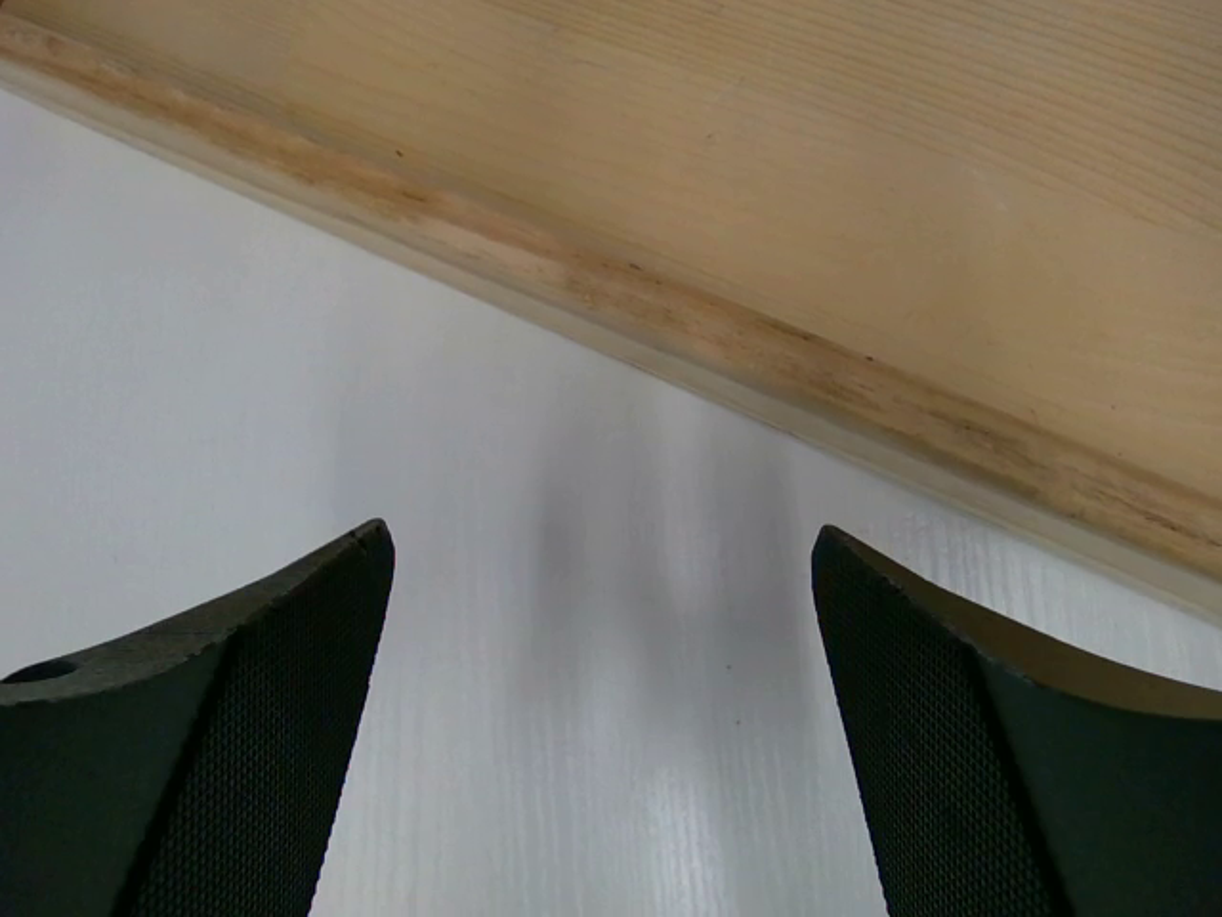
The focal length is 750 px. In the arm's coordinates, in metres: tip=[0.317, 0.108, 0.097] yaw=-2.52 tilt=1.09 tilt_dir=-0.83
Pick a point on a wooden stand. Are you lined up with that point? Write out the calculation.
Wooden stand: at (764, 191)
Going straight down, the gripper lands at: (666, 571)
Offset right in the image ≈ 0.034 m
Offset up in the image ≈ 0.118 m
Image right, in the arm's axes = (cos(yaw), sin(yaw)) = (cos(-2.52), sin(-2.52)) = (-0.813, -0.582)
Image up, in the arm's axes = (-sin(yaw), cos(yaw)) = (0.582, -0.813)
Move = offset right × image right + offset up × image up = 0.034 × (-0.813, -0.582) + 0.118 × (0.582, -0.813) = (0.041, -0.116) m
New position = tip + move = (0.317, 0.108) + (0.041, -0.116) = (0.358, -0.008) m
Length of the move = √(0.041² + (-0.116)²) = 0.123 m
Lined up (within 0.02 m)? 0.123 ≥ 0.02, so no
